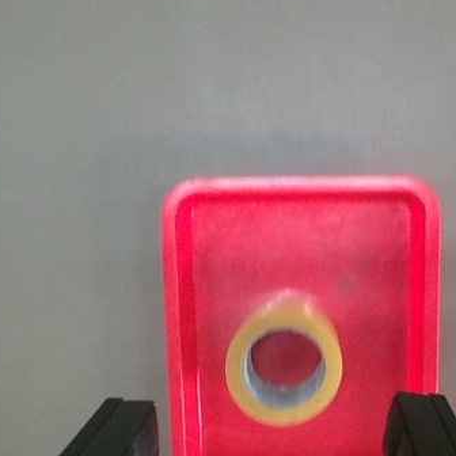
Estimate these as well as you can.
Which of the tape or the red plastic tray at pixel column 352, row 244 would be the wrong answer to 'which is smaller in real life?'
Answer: The red plastic tray
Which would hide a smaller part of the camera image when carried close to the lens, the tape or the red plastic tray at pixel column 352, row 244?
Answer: The tape
